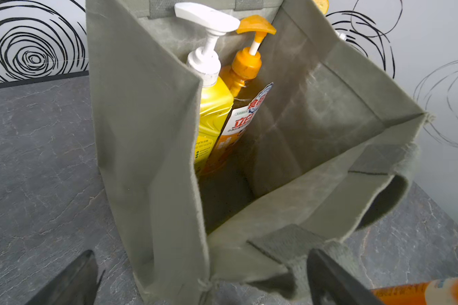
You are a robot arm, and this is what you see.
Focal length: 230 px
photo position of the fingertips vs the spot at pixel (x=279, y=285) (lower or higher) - higher
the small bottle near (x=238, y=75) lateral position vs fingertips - 5 cm right
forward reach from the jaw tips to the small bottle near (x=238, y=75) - 23 cm
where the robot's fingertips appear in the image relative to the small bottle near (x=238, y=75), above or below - below
